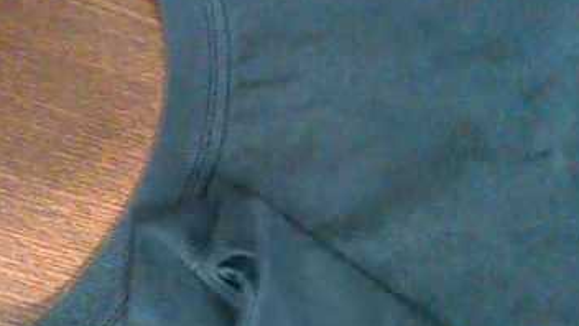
Q1. Tell me the distance between the collar at (x=199, y=86) and the point at (x=25, y=111). Write 'null' for anything that's not in the picture.
A1. 6.7cm

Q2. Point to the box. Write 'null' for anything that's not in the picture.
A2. null

Q3. How far from the point at (x=522, y=279) is the point at (x=392, y=157)?
A3. 6.6cm

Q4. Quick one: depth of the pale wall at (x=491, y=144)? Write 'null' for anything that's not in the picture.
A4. null

